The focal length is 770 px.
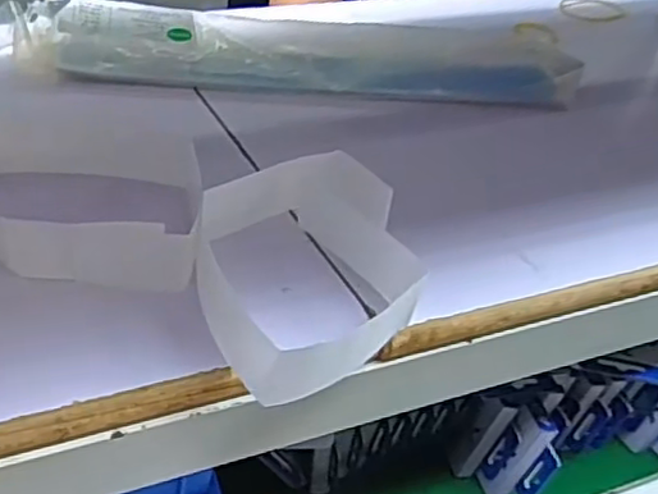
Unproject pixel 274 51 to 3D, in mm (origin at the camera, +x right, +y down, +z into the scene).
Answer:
(-35, -115, 460)

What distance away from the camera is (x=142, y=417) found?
262 mm

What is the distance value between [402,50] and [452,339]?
0.724 feet

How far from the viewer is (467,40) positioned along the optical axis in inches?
19.76

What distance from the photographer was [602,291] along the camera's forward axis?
0.362m

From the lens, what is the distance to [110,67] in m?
0.417

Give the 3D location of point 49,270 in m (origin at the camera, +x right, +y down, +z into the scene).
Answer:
(-0.110, 0.009, 0.289)

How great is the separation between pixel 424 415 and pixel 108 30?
0.313 metres

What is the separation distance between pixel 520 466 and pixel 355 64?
10.83 inches

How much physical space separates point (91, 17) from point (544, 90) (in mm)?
271

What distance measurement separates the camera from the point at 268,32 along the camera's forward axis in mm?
466

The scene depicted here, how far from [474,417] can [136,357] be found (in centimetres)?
31.1

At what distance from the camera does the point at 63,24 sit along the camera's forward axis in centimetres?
41.3

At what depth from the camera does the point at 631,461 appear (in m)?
0.597

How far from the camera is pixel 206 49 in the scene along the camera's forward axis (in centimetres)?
44.2

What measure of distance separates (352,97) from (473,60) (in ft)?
0.294

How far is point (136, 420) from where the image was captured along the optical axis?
0.261 metres

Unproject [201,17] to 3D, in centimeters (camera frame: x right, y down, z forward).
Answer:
(-7.9, -13.9, 46.6)
